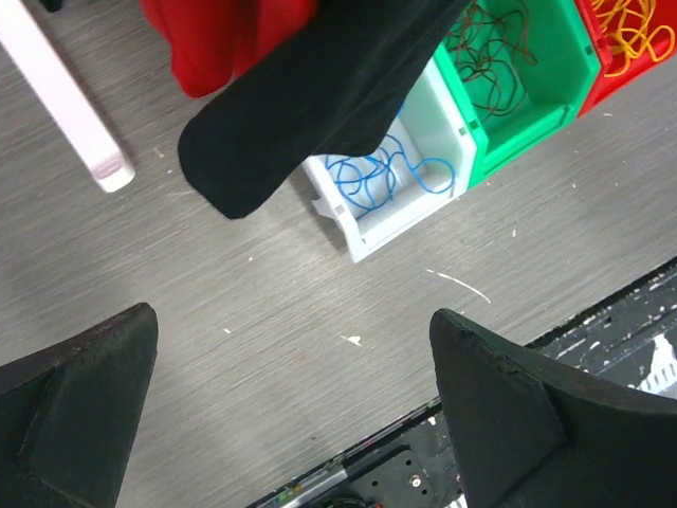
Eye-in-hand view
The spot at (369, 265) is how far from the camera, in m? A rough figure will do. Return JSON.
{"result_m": 0.44}
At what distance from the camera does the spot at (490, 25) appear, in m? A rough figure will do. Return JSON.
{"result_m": 0.42}
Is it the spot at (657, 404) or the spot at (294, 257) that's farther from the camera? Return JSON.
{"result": "spot at (294, 257)"}
